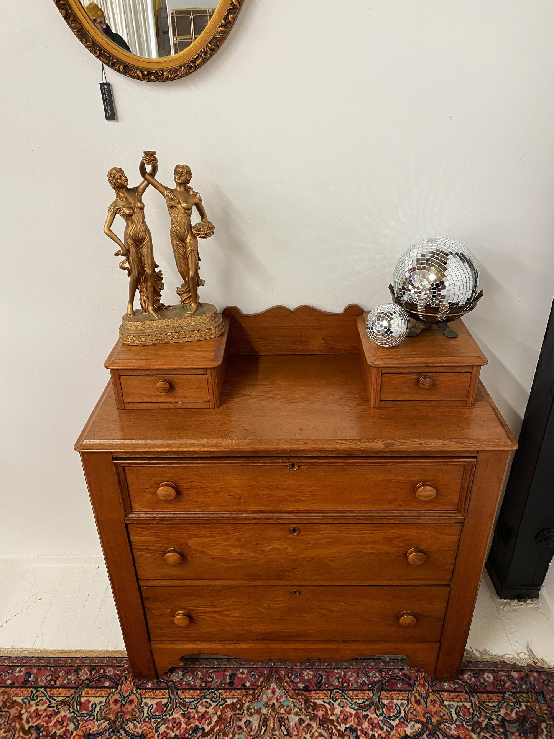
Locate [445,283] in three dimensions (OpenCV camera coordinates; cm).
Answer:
(43, -22, 131)

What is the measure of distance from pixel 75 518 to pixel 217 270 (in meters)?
1.16

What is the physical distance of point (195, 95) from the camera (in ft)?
4.43

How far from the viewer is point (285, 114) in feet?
4.49

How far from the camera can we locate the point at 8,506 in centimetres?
198

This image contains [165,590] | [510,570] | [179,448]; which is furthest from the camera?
[510,570]

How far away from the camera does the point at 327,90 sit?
134 centimetres

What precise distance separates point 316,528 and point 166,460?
44 centimetres

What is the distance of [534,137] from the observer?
1.37 m

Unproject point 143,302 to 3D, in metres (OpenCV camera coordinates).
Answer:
(-0.37, -0.19, 1.41)

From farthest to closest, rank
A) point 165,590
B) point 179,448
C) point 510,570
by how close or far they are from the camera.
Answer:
point 510,570
point 165,590
point 179,448

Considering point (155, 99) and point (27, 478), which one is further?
point (27, 478)

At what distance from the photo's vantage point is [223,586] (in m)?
1.49

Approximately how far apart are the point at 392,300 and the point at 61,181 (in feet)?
3.36

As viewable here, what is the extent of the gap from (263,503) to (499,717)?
989mm

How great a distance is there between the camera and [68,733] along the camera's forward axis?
1.51 metres

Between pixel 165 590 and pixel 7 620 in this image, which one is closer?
pixel 165 590

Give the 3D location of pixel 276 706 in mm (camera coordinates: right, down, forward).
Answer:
(-1, 1030, 1557)

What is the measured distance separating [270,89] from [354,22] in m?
0.26

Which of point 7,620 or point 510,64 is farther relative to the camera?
point 7,620

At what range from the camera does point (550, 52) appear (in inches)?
50.9

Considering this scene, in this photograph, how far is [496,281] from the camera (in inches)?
61.1

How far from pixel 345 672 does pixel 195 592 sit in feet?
1.91
